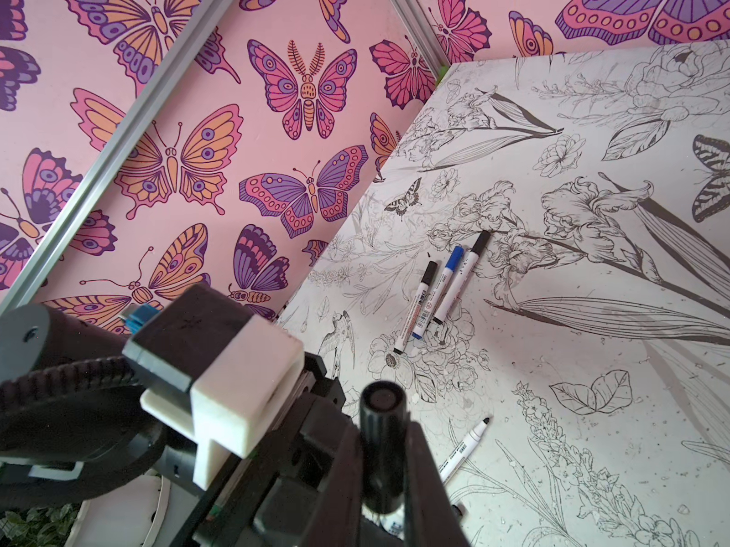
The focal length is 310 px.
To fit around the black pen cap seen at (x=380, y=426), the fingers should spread 1.1 cm.
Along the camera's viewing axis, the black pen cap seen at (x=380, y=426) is 7.8 cm out.
